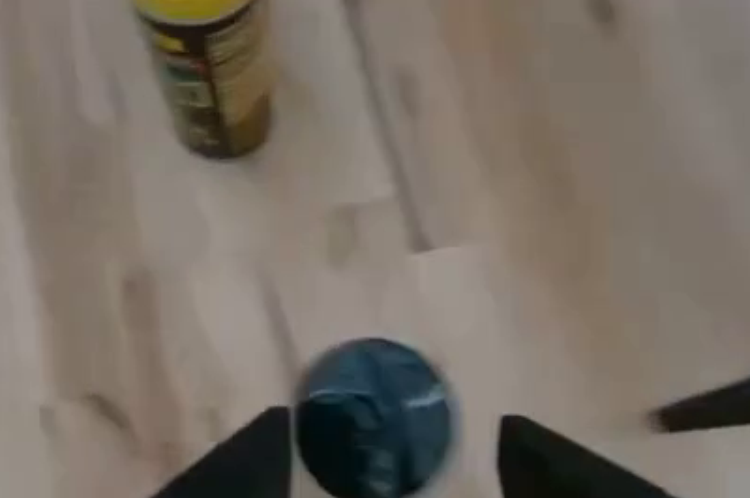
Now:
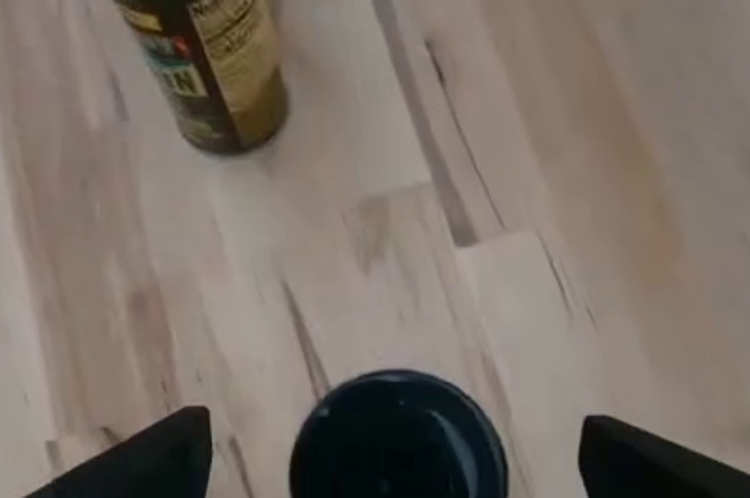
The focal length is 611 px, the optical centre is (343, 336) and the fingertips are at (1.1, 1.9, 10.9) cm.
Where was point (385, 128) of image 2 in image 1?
[358, 147]
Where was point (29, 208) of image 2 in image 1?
[30, 194]
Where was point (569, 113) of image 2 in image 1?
[511, 147]
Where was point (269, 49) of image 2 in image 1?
[264, 71]
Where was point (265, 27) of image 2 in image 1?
[264, 53]
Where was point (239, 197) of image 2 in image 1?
[226, 197]
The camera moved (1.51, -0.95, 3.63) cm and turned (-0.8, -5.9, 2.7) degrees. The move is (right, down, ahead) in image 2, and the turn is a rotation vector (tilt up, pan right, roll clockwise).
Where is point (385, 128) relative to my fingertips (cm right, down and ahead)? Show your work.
Match in image 1: (358, 147)
Lens distortion: small
Corrected for the turn = (358, 147) rotated by (0.8, 5.9, -2.7) degrees = (412, 134)
Disparity in x = 412 - 385 = 27 px
Pixels from centre = 412 - 343 = 69 px
Depth = (focal length · move right - pixels from centre · move ahead) / disparity = (611 · 1.51 - 69 · 3.63) / 27 = (922.61 - 250.47) / 27 = 672.14 / 27 = 24.9 cm
Right of the camera = (x - centre x) · depth / focal length = (385 - 343) · 24.9 / 611 = 1.7 cm
Down from the camera = (y - centre y) · depth / focal length = (128 - 336) · 24.9 / 611 = -8.5 cm
Offset = (right, down, depth) - fingertips = (1.7, -8.5, 24.9) - (1.1, 1.9, 10.9) = (0.6, -10.4, 14.0) cm
Between the fingers? no
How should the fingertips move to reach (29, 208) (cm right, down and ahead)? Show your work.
Match in image 1: (30, 194)
Lens distortion: small
Corrected for the turn = (30, 194) rotated by (0.8, 5.9, -2.7) degrees = (99, 205)
Disparity in x = 99 - 29 = 70 px
Pixels from centre = 99 - 343 = -244 px
Depth = (focal length · move right - pixels from centre · move ahead) / disparity = (611 · 1.51 - (-244) · 3.63) / 70 = (922.61 - (-885.72)) / 70 = 1808.33 / 70 = 25.8 cm
Right of the camera = (x - centre x) · depth / focal length = (29 - 343) · 25.8 / 611 = -13.3 cm
Down from the camera = (y - centre y) · depth / focal length = (208 - 336) · 25.8 / 611 = -5.4 cm
Offset = (right, down, depth) - fingertips = (-13.3, -5.4, 25.8) - (1.1, 1.9, 10.9) = (-14.4, -7.3, 14.9) cm
Between the fingers? no
